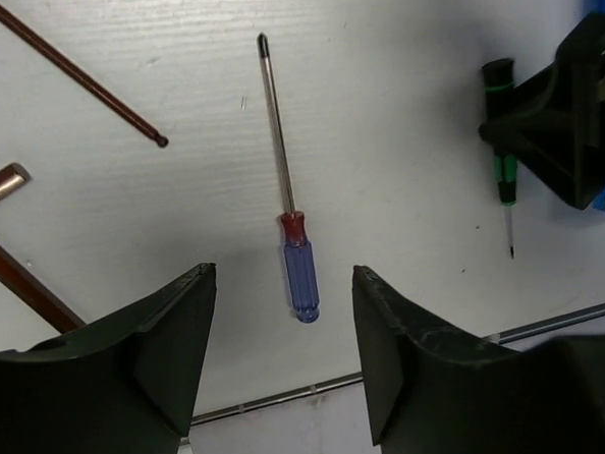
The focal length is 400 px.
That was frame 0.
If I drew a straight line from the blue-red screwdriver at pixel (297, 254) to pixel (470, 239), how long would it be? around 13.3 cm
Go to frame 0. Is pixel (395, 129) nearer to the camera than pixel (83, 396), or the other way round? pixel (83, 396)
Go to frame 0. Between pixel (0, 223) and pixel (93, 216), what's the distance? around 4.4 cm
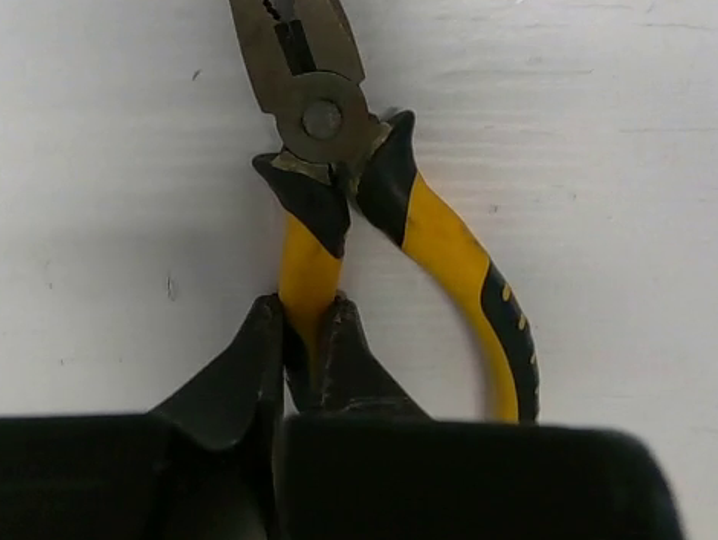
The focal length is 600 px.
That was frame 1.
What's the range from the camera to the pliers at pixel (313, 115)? around 11.7 cm
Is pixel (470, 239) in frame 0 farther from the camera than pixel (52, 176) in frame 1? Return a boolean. true
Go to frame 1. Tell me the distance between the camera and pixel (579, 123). around 13.4 cm
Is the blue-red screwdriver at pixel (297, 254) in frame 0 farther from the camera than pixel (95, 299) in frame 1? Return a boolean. true
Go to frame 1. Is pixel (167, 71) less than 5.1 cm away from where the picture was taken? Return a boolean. false
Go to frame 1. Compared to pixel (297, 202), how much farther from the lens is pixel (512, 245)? around 2.2 cm
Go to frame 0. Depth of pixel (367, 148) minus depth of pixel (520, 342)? around -9.7 cm
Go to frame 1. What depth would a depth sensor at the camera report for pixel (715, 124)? around 13.7 cm
